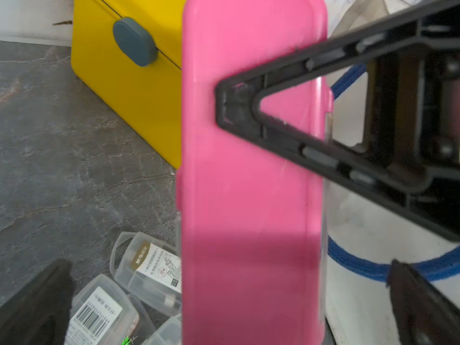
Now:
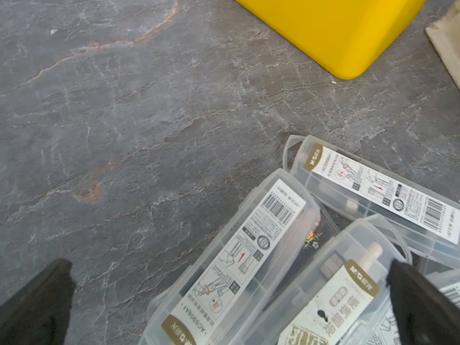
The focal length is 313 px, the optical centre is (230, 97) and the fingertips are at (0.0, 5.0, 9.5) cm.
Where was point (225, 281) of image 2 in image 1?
out of view
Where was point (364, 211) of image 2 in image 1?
[178, 307]
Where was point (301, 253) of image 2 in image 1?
out of view
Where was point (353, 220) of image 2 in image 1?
[168, 317]
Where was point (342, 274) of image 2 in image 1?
out of view
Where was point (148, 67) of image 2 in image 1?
out of view
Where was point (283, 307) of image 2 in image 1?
out of view
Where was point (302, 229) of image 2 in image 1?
[115, 337]
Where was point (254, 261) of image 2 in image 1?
out of view
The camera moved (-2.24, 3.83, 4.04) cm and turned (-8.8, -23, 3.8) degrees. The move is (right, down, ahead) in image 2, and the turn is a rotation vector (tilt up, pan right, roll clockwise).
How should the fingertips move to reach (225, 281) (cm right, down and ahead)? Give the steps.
Same point in image 1: out of view, so can't triangulate
Estimated depth ~ 17.7 cm
Right of the camera ~ -0.3 cm
Down from the camera ~ 9.8 cm
Offset = (right, down, depth) - fingertips = (-0.3, 9.8, 17.7) - (0.0, 5.0, 9.5) = (-0.3, 4.8, 8.2) cm
Between the fingers? no
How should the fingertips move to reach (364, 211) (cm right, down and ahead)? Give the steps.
Same point in image 1: (178, 307)
Lens distortion: small
Corrected for the turn = (178, 307) rotated by (8.8, 23, -3.8) degrees = (317, 245)
Disparity in x = 317 - 364 = -47 px
Pixels from centre = 317 - 230 = 87 px
Depth = (focal length * move right - pixels from centre * move ahead) / disparity = (313 * (-2.24) - 87 * 4.04) / (-47) = (-701.12 - 351.48) / (-47) = -1052.6 / (-47) = 22.4 cm
Right of the camera ~ 9.5 cm
Down from the camera ~ 7.6 cm
Offset = (right, down, depth) - fingertips = (9.5, 7.6, 22.4) - (0.0, 5.0, 9.5) = (9.5, 2.6, 12.9) cm
Between the fingers? no
